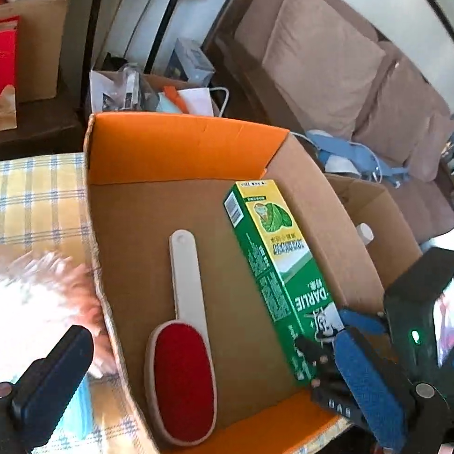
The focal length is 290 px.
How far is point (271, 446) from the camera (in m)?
0.17
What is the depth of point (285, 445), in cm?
17.0
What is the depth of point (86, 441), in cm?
17.7
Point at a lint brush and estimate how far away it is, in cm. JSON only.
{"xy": [184, 357], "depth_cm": 22.4}
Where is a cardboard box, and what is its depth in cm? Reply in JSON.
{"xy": [177, 147], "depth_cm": 29.5}
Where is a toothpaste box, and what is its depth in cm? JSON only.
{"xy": [276, 273], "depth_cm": 28.0}
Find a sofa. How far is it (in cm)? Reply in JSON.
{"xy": [336, 67], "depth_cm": 75.4}
